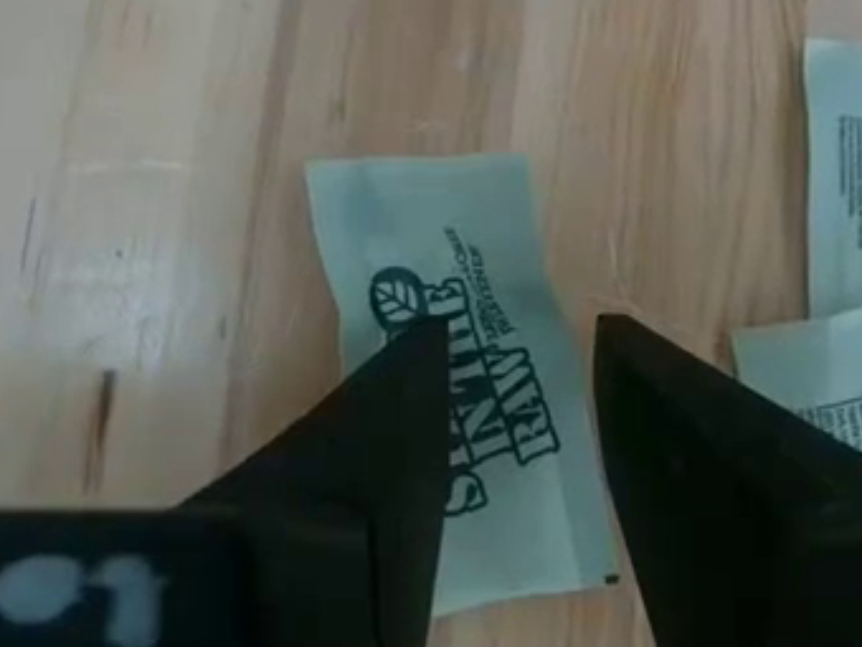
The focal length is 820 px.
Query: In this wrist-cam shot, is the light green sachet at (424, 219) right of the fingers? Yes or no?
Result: No.
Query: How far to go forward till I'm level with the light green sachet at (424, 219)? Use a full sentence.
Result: Only counting the approach direction, the light green sachet at (424, 219) is forward of the fingertip plane by 0.7 cm.
